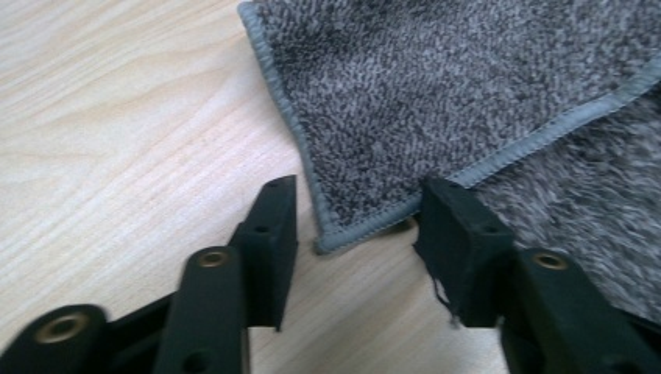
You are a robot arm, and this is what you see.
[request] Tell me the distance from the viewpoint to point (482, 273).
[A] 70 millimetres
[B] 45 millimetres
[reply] [A] 70 millimetres
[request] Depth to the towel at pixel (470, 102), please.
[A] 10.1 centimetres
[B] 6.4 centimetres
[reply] [A] 10.1 centimetres
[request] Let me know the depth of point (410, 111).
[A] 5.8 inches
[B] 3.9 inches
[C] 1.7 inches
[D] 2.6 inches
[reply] [B] 3.9 inches
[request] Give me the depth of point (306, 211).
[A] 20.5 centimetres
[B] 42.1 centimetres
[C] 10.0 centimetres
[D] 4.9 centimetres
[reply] [C] 10.0 centimetres
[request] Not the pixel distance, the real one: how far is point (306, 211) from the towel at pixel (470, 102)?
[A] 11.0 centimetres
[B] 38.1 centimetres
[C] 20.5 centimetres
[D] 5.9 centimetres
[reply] [D] 5.9 centimetres
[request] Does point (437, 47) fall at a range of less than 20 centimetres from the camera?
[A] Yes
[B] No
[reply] [A] Yes
